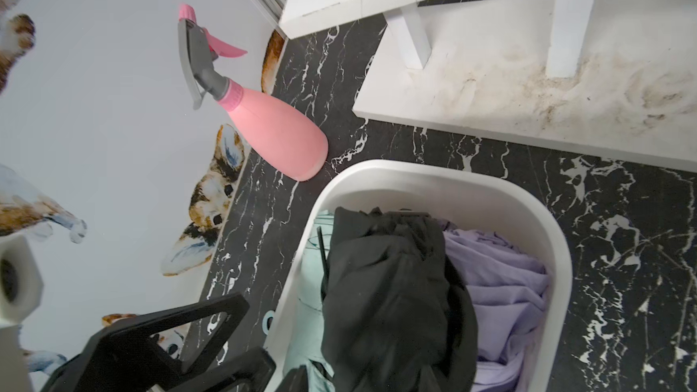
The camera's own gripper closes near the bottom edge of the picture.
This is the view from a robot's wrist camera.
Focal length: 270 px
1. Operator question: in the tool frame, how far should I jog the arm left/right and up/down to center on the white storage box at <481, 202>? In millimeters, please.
68 to the right / 29 up
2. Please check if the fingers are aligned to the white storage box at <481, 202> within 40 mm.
Nope
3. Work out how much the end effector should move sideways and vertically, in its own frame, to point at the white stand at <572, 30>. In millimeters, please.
171 to the right / 125 up
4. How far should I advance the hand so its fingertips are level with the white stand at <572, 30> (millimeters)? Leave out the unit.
207
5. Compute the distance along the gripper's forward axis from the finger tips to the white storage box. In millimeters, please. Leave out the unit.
88
